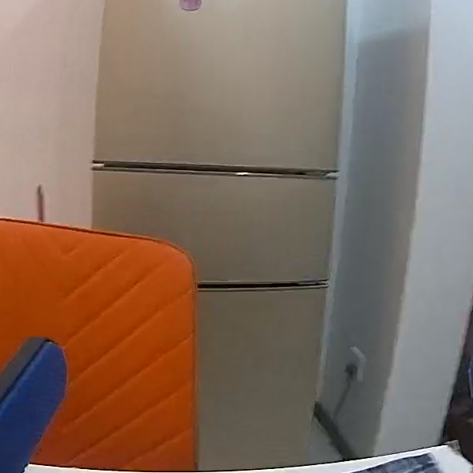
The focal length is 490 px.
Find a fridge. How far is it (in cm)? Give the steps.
Location: (223, 20)
Edge pixels: (95, 137), (337, 153)
Size in the image = sqrt((337 - 95)**2 + (153 - 137)**2) = 243 px
Physical size ~ 50.9 cm
Depth = focal length * physical size / size in the image = 490 * 50.9 / 243 = 102.6 cm
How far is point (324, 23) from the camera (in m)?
1.00
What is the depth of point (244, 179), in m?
1.00
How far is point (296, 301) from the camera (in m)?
1.07
